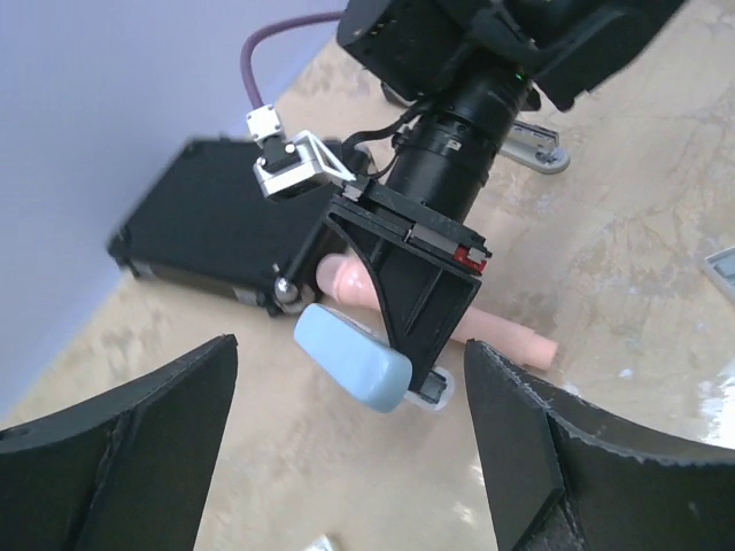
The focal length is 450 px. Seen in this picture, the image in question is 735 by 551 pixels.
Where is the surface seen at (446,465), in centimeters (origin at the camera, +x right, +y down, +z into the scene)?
(5.6, 14.7, 35.1)

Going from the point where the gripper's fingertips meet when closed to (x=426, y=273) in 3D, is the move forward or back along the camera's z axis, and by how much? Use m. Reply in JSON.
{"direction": "forward", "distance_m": 0.121}

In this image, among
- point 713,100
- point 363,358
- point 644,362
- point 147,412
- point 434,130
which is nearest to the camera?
point 147,412

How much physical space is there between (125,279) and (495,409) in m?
0.61

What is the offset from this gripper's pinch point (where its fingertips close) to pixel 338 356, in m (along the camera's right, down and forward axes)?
(-0.010, 0.015, 0.078)

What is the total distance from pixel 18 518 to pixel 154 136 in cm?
66.0

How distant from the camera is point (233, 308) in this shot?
1.677 feet

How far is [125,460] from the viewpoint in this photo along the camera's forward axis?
0.263ft

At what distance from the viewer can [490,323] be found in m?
0.37

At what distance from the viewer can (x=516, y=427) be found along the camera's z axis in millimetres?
99

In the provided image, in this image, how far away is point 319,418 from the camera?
0.41 meters

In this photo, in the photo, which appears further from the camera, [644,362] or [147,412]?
[644,362]

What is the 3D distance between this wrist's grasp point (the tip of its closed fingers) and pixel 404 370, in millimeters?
64

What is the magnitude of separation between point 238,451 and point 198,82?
1.719 ft

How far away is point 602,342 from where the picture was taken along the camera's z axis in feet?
1.20

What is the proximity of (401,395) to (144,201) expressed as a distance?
19.91 inches

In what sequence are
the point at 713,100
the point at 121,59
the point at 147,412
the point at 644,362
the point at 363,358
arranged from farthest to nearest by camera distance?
the point at 121,59
the point at 713,100
the point at 644,362
the point at 363,358
the point at 147,412

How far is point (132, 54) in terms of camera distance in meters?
0.57

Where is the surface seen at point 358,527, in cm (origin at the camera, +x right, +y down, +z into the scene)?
(-1.2, 19.3, 34.6)

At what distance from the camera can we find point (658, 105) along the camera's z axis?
485mm

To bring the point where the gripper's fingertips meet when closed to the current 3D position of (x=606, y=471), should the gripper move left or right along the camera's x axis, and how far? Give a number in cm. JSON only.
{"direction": "right", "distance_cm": 4.0}

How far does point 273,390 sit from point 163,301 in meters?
0.22

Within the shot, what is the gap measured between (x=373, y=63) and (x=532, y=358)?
248 millimetres

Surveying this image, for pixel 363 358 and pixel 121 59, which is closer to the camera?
pixel 363 358

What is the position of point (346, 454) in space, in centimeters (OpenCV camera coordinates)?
(-2.4, 14.9, 38.0)

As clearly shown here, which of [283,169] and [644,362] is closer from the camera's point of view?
[283,169]

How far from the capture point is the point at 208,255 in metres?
0.48
